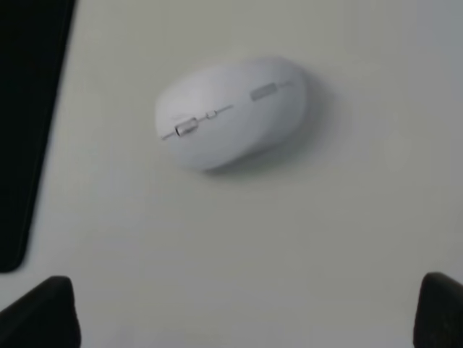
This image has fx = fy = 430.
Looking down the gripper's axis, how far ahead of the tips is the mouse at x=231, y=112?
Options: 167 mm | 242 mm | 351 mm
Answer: 167 mm
